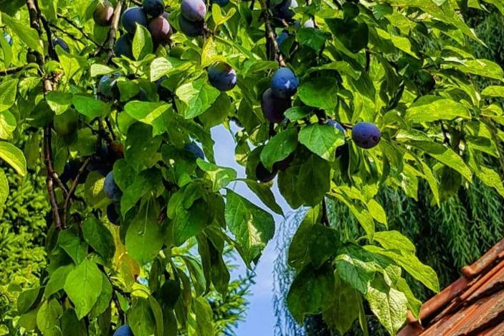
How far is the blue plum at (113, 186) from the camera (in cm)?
118.7
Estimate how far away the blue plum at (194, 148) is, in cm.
113.9
